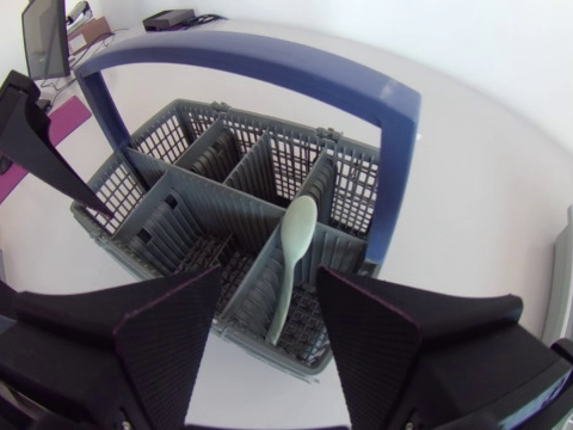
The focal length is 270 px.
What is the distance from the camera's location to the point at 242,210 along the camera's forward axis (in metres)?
0.191

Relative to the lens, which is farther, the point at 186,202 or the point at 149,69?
the point at 149,69

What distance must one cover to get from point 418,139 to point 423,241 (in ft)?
0.556

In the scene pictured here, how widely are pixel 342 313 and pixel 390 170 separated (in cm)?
5.2

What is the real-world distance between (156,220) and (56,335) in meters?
0.178

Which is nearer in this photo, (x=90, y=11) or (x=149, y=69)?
(x=149, y=69)

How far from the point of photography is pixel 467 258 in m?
0.250

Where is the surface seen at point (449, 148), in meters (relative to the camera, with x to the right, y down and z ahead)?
(0.241, -0.094, 0.340)

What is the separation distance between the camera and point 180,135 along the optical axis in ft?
0.854

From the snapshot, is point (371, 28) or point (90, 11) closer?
point (371, 28)

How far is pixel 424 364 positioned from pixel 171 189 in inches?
8.35

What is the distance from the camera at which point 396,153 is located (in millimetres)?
84

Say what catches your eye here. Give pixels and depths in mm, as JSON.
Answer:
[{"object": "grey basket", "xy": [199, 190], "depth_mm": 194}, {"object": "light green spoon", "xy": [295, 233], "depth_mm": 147}]

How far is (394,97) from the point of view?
7.2cm

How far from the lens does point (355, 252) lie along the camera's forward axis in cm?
16.4

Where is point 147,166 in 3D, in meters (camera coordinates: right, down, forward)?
(-0.117, -0.040, 0.206)

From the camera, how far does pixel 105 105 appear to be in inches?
6.20

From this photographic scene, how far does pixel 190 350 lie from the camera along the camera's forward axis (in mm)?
73
